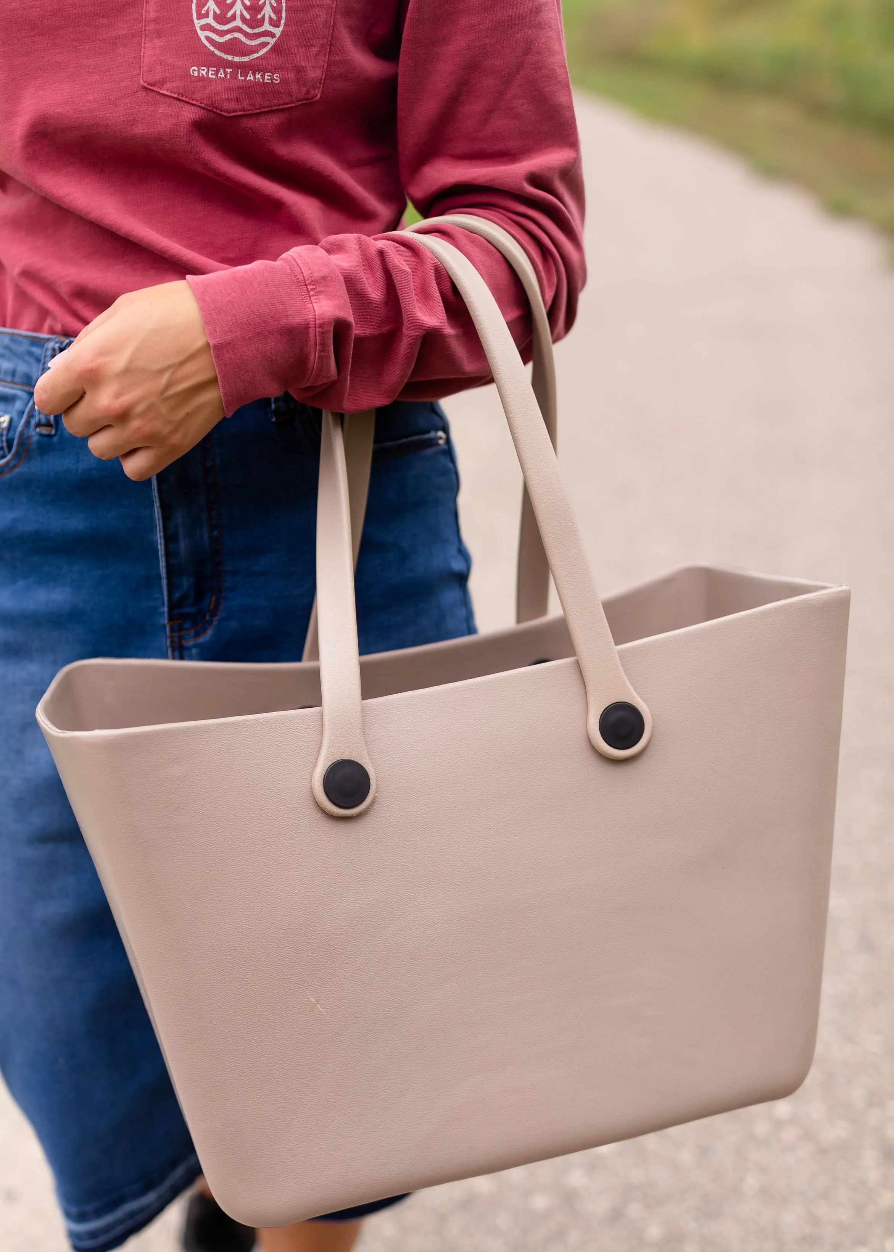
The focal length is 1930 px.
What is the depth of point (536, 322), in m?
1.14
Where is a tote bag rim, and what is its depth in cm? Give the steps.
Location: (400, 695)
Edge pixels: (36, 714), (844, 595)
Span in pixels = √((844 − 36)² + (714 − 595)²) = 817 px
Actual span ≈ 43.8 cm
Depth = focal length × actual span ÷ span in pixels = 1930 × 43.8 ÷ 817 = 103.5 cm
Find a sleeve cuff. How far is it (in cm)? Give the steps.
Location: (258, 329)
Edge pixels: (248, 265), (269, 394)
Span in pixels = √((269 − 248)² + (394 − 265)²) = 131 px
Actual span ≈ 6.9 cm
Depth = focal length × actual span ÷ span in pixels = 1930 × 6.9 ÷ 131 = 101.7 cm
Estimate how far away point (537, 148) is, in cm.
113.4
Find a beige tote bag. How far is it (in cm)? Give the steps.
Location: (474, 857)
Edge pixels: (143, 992), (834, 706)
Span in pixels = √((834 − 143)² + (992 − 706)²) = 748 px
Actual span ≈ 42.1 cm
Depth = focal length × actual span ÷ span in pixels = 1930 × 42.1 ÷ 748 = 108.6 cm
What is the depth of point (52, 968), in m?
1.25
